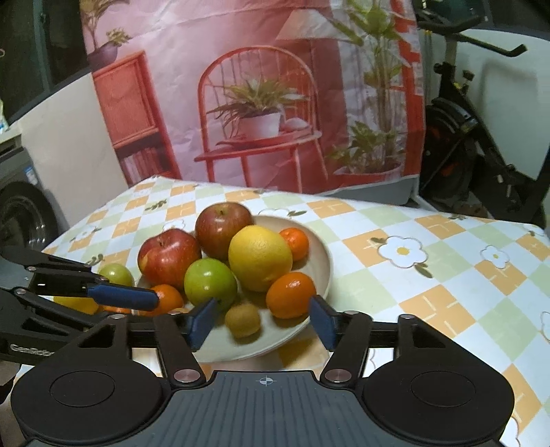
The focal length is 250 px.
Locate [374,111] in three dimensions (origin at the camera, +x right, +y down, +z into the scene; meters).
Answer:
(0.430, -0.493, 0.831)

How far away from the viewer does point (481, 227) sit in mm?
248

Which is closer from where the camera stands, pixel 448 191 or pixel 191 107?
pixel 191 107

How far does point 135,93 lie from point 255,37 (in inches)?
16.77

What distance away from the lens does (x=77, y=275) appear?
15.6 cm

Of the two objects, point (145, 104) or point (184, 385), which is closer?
point (184, 385)

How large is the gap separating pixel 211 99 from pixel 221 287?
29.02 inches

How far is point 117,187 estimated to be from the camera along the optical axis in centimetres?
110.4

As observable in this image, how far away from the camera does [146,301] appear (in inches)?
7.47

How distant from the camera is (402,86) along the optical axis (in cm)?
77.3

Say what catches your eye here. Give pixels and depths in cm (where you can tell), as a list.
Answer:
- printed backdrop (258, 103): 76.7 cm
- yellow fruit (77, 304)
- checked tablecloth (430, 275): 21.0 cm

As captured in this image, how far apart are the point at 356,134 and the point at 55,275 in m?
0.994

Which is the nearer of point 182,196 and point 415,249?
point 415,249

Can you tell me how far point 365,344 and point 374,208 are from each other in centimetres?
29.8

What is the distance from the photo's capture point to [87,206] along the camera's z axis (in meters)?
1.121

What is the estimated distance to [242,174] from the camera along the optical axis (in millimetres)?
901

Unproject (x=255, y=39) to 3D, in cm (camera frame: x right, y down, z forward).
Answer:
(-2.5, -64.3, 63.7)

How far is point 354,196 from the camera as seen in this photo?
1027 mm
